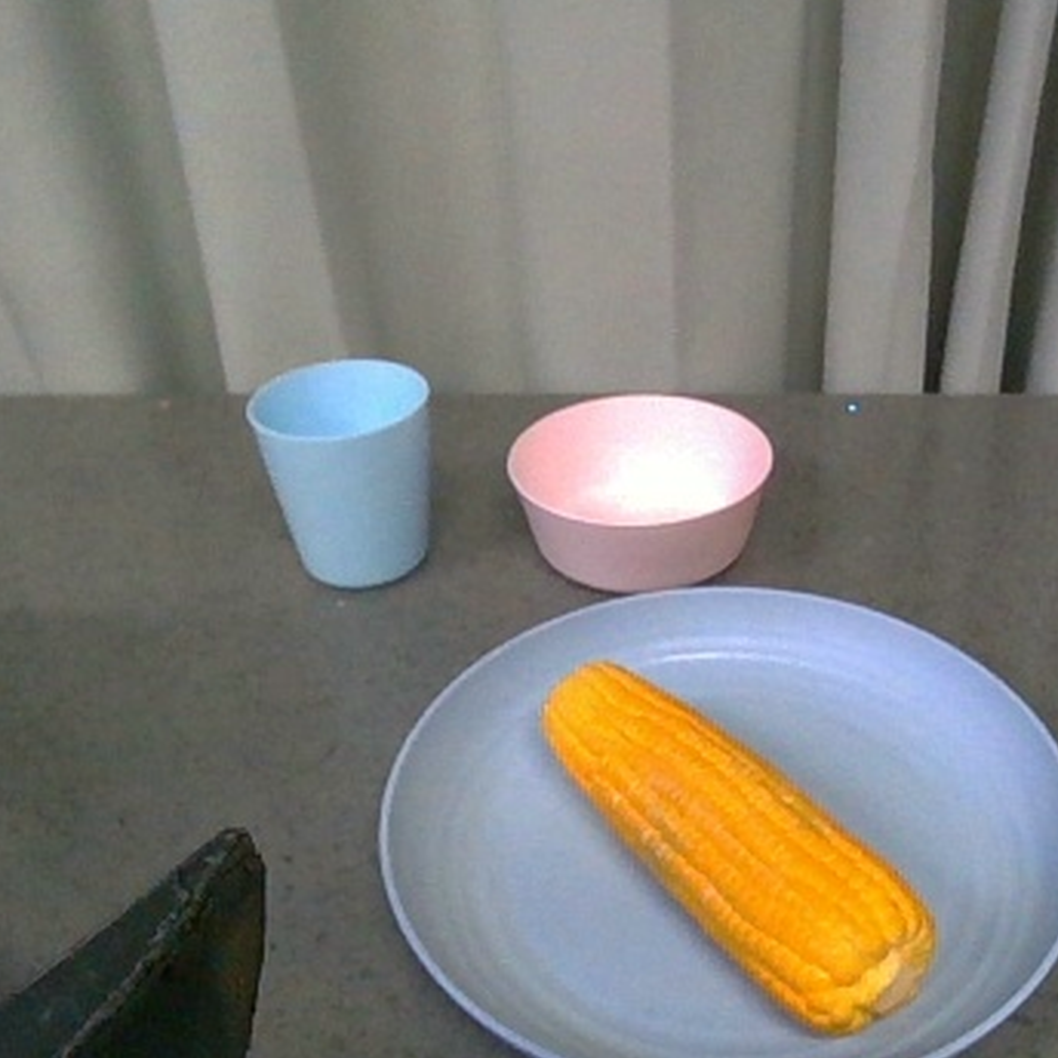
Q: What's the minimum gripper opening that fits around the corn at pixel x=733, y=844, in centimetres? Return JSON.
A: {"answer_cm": 4.8}
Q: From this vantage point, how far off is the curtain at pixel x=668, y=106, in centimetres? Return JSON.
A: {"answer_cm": 59.9}
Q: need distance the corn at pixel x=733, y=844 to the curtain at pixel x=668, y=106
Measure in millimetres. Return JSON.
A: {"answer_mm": 396}
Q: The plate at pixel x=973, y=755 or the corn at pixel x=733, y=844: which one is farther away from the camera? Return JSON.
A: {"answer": "plate"}
